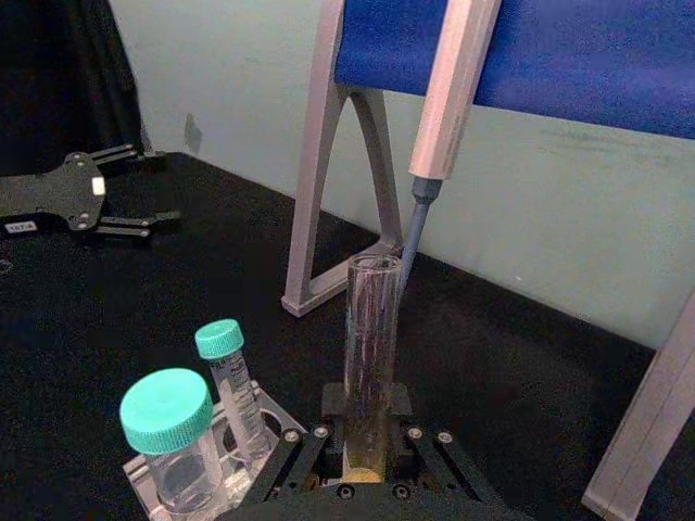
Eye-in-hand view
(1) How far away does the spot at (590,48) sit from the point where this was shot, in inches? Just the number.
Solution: 8.3
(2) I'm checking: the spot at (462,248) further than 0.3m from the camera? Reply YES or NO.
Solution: YES
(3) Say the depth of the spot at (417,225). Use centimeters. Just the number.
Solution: 28.3
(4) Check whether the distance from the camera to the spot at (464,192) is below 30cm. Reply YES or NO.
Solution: NO
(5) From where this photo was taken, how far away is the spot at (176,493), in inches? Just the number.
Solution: 7.3
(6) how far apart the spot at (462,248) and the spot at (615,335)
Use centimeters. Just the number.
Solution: 16.3
